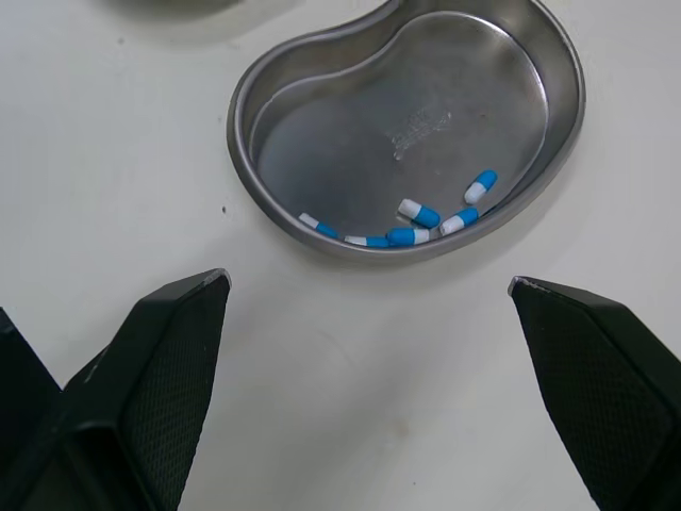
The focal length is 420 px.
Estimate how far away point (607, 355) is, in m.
0.067
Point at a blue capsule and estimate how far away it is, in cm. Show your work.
Location: (402, 236)
Opposite edges: (387, 237), (429, 237)
Span in the image = 429 - 387 = 42 px
Real span: about 1.8 cm
Depth = focal length * real span / span in the image = 420 * 1.8 / 42 = 18.0 cm
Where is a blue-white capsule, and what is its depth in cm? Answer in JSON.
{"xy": [464, 215], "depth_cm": 18.3}
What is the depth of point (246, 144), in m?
0.165
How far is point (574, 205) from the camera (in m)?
0.200
